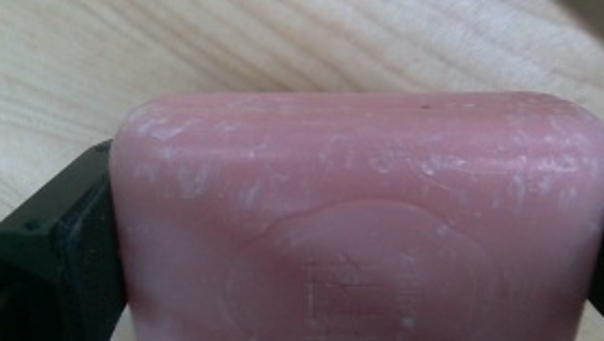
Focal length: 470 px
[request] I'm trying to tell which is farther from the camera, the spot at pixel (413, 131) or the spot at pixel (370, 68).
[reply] the spot at pixel (370, 68)
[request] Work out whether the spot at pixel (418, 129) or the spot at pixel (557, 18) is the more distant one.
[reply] the spot at pixel (557, 18)
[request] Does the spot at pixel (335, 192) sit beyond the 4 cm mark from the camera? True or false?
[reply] true
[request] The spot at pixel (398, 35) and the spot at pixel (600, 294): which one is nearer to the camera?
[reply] the spot at pixel (600, 294)
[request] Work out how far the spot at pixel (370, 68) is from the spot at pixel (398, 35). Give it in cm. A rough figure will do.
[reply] 1 cm
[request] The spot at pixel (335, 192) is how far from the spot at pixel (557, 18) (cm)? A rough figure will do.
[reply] 9 cm
